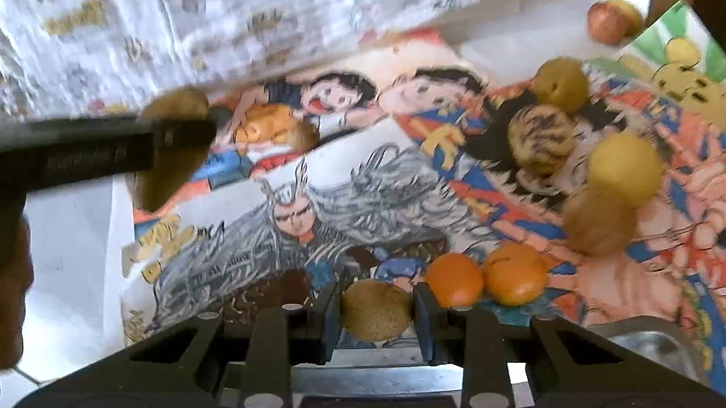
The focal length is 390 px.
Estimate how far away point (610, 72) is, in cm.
37.8
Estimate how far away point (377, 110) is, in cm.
36.2
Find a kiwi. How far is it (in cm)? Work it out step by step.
Location: (376, 310)
Edges: (376, 279), (376, 342)
Apparent size = 342 − 279 = 63 px
True size ≈ 2.2 cm
Distance = focal length × true size / apparent size = 390 × 2.2 / 63 = 13.6 cm
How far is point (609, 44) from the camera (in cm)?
44.2
